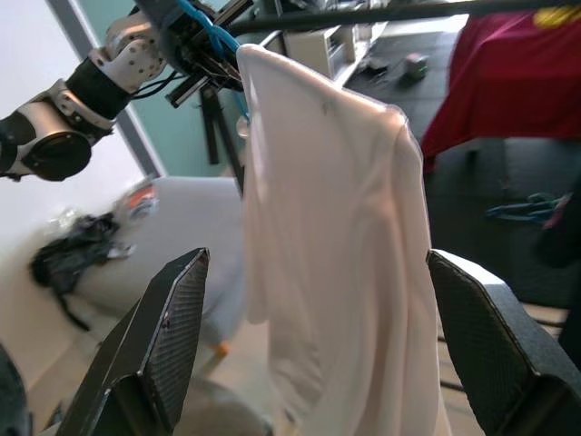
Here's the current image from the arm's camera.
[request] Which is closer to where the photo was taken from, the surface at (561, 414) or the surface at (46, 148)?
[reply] The surface at (561, 414)
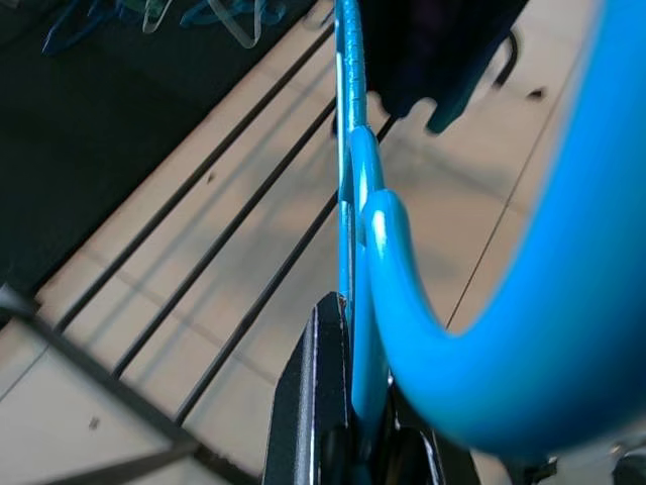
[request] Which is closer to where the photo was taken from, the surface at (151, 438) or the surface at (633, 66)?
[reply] The surface at (633, 66)
